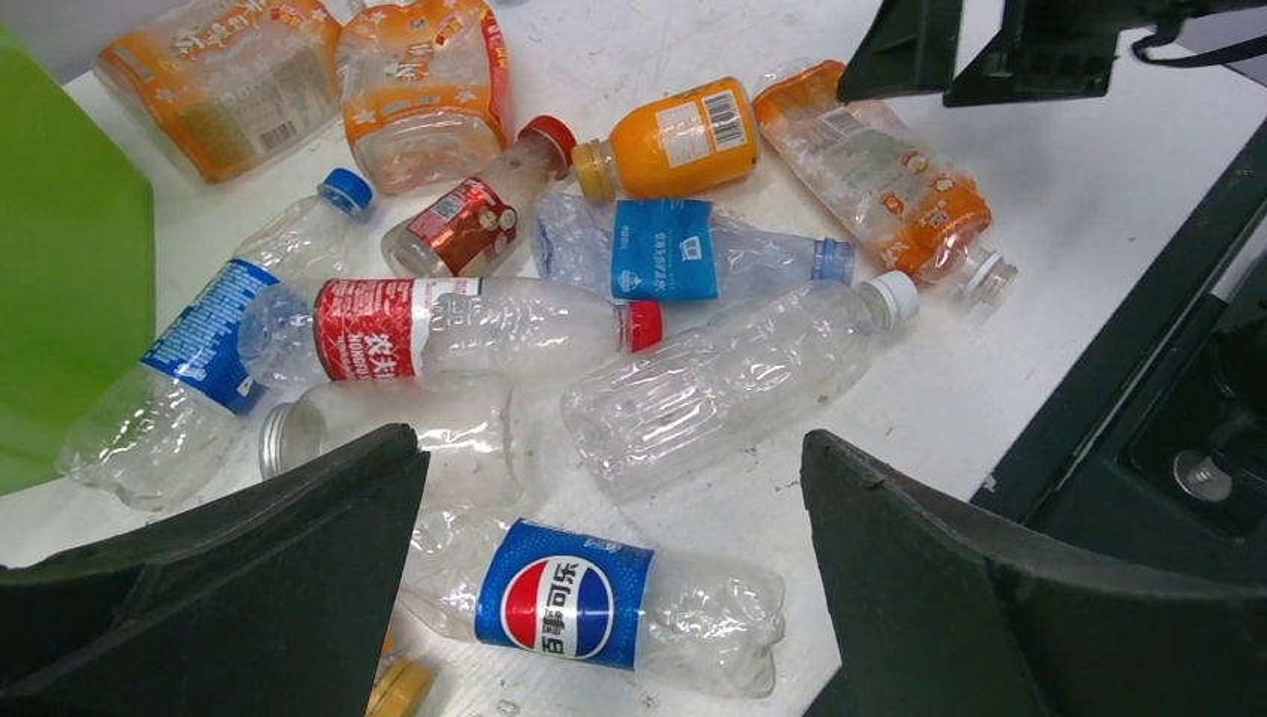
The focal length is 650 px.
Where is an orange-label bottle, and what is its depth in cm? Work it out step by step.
Location: (909, 202)
Endpoints: (778, 73), (999, 294)
Size in the image = √((999 - 778)² + (294 - 73)²) = 313 px
True size ≈ 21.0 cm
Distance = focal length × true size / size in the image = 650 × 21.0 / 313 = 43.6 cm
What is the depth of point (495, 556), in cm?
31.5
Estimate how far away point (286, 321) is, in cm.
33.4
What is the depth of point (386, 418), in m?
0.350
